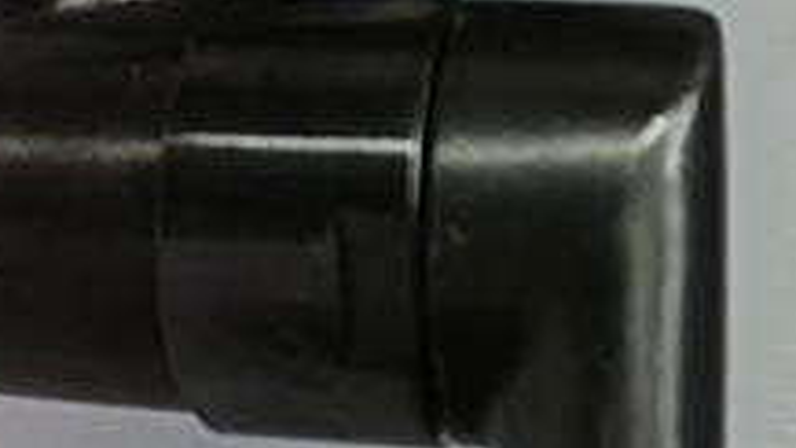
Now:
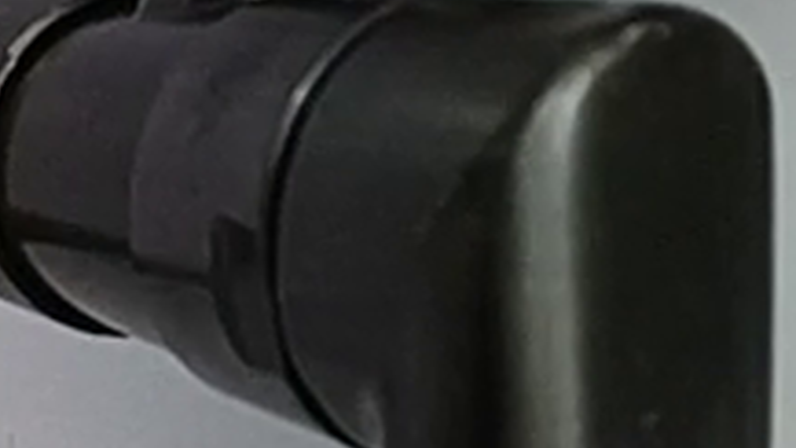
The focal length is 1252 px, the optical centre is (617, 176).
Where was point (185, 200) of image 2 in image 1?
on the gripper
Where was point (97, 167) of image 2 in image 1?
on the gripper
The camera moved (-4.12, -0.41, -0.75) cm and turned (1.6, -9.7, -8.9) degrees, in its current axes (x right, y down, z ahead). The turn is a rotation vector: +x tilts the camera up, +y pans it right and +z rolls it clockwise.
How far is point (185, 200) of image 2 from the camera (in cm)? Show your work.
Same point in image 1: it moves with the camera, so can't triangulate
Depth by eye ≈ 7.2 cm
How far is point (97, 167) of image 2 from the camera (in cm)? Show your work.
Same point in image 1: it moves with the camera, so can't triangulate
Depth by eye ≈ 7.9 cm
